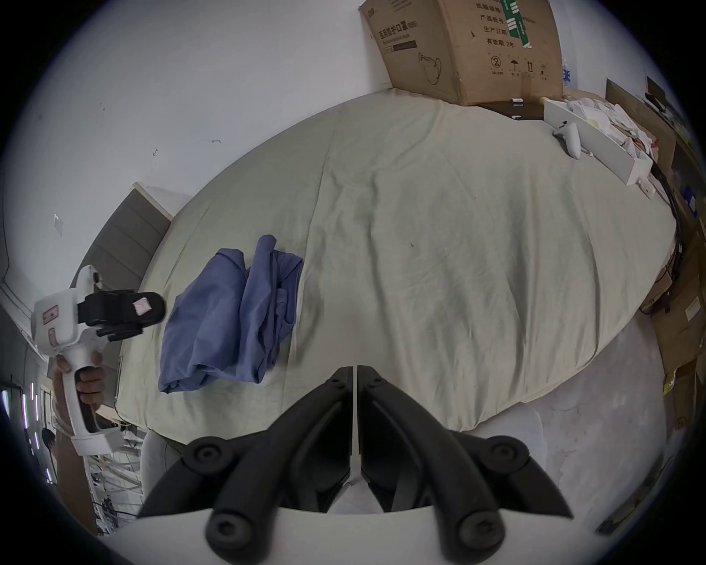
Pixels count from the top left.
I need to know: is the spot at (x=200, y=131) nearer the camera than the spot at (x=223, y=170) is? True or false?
True

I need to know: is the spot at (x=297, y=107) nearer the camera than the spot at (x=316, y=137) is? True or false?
False

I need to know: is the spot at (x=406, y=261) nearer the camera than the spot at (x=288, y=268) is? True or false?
True

